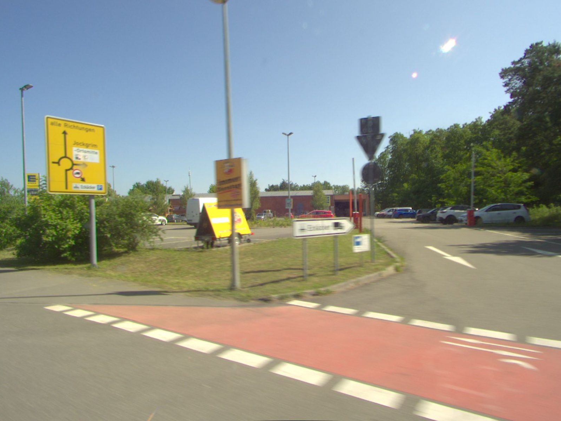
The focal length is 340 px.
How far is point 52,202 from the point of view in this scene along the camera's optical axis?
42.7 ft

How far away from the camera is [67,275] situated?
9.32m

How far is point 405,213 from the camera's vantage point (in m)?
49.7

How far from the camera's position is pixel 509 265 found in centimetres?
903

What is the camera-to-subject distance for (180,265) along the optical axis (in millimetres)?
10695

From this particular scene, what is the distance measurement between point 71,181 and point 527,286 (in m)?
12.4

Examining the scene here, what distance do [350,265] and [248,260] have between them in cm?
332

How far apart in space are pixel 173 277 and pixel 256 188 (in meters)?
28.1

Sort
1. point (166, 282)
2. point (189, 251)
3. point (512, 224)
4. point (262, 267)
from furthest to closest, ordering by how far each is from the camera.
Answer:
1. point (512, 224)
2. point (189, 251)
3. point (262, 267)
4. point (166, 282)

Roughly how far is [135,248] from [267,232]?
368 inches

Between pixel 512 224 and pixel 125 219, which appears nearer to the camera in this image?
pixel 125 219

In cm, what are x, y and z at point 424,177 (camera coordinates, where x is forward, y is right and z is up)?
(7210, 3074, 678)

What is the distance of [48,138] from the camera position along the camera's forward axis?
34.6 feet

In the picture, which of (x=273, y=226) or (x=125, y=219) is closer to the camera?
(x=125, y=219)

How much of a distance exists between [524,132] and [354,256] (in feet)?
69.6

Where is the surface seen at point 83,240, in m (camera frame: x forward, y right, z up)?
(13.51, -7.53, -1.10)

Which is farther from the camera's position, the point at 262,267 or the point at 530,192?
the point at 530,192

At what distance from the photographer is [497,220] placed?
22.9 metres

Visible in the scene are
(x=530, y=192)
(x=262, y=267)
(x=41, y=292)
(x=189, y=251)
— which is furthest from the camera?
(x=530, y=192)

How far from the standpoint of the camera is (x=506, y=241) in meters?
14.2

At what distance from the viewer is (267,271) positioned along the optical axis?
9.05 m

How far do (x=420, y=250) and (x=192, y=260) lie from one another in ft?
26.2

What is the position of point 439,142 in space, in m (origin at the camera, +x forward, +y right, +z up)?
(68.25, 32.05, 13.19)
